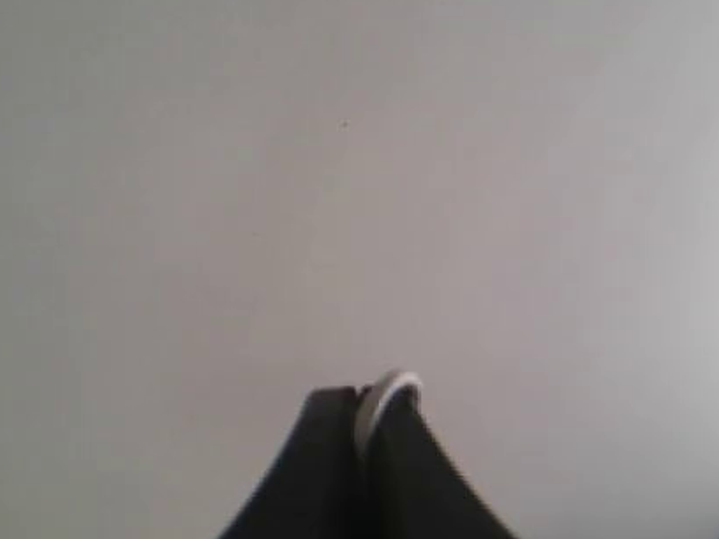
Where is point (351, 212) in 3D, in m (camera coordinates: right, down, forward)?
(-0.007, -0.047, 0.714)

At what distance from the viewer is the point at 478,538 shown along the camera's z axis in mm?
81

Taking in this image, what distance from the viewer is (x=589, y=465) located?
114.3 cm

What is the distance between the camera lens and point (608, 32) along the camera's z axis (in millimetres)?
710

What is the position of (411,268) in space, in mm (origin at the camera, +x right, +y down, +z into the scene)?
(47, -1, 784)

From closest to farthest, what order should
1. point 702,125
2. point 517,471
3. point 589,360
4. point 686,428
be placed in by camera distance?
point 702,125 < point 589,360 < point 517,471 < point 686,428

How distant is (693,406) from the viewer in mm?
1159

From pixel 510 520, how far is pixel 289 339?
1.694ft

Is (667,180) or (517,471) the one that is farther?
(517,471)

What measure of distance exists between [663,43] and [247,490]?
57.5cm

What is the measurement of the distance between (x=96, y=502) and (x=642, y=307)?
601mm

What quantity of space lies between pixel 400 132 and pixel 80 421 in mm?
358

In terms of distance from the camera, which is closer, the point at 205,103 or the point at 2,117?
the point at 2,117

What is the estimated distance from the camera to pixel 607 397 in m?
1.06

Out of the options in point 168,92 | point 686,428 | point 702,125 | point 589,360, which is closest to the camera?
point 168,92

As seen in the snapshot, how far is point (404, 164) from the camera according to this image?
0.71 m

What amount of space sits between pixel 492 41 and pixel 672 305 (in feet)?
1.53

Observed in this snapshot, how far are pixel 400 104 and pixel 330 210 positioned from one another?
104mm

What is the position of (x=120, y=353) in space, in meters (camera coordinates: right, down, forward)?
(-0.193, 0.067, 0.705)

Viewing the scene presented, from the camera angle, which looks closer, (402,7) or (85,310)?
(402,7)

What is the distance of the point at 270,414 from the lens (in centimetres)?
82.5

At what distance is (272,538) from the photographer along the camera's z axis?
0.08m

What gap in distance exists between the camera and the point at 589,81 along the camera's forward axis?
734 millimetres
